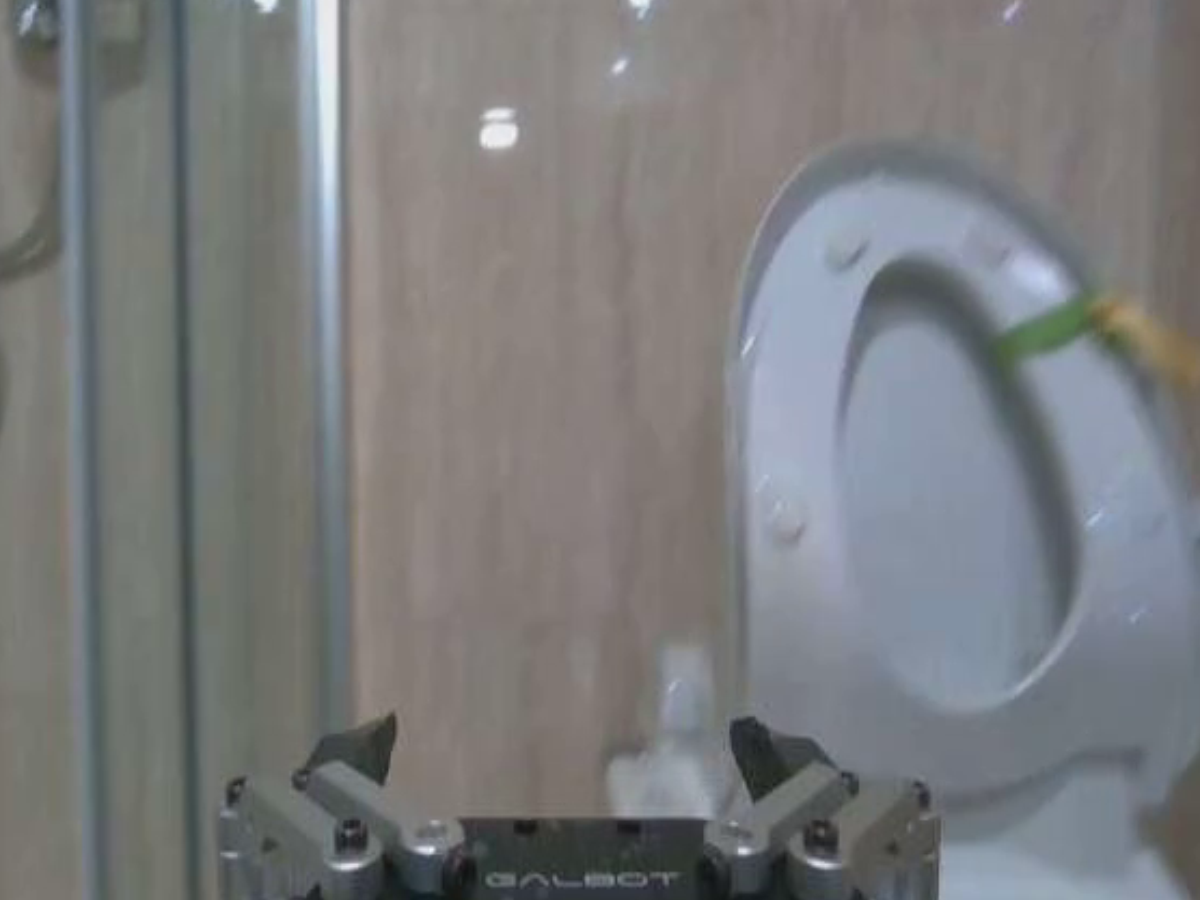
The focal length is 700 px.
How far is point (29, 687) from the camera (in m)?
0.904
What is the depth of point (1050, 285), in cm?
62.5
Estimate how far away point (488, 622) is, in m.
0.933
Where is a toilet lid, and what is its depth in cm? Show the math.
Pixel: (965, 529)
Endpoints: (737, 478), (1179, 465)
Size in the image = sqrt((1179 - 737)^2 + (478 - 465)^2) = 442 px
Physical size: about 37.3 cm
Depth = focal length * physical size / size in the image = 700 * 37.3 / 442 = 59.1 cm
